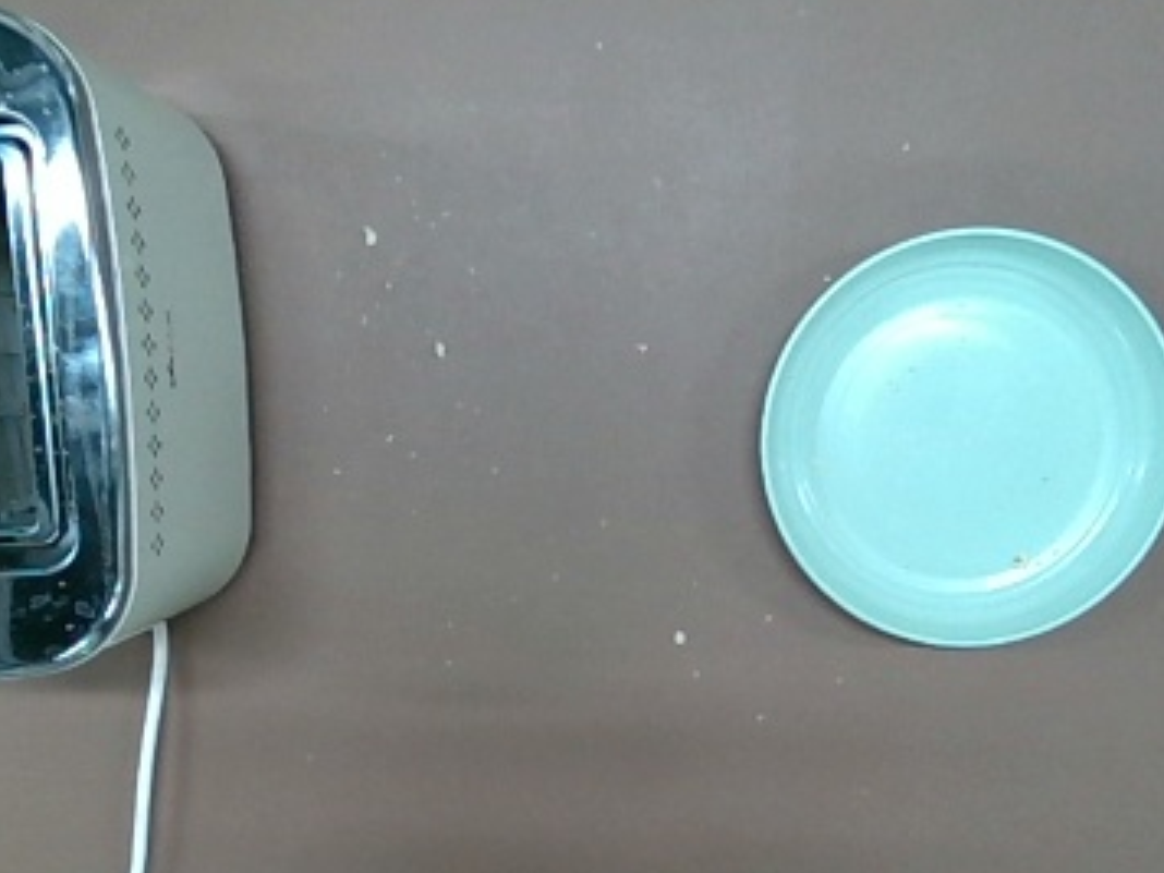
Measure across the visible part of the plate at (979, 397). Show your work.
Real size ≈ 19.8 cm
Edges: (974, 230), (974, 645)
Apparent size = 645 − 230 = 415 px
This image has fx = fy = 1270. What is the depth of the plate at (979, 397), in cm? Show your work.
Distance = focal length × real size ÷ apparent size = 1270 × 19.8 ÷ 415 = 60.6 cm
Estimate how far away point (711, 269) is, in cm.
61.7
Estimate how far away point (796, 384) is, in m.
0.606
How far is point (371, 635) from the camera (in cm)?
65.1
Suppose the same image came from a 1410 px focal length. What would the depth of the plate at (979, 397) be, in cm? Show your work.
Distance = focal length × real size ÷ apparent size = 1410 × 19.8 ÷ 415 = 67.3 cm
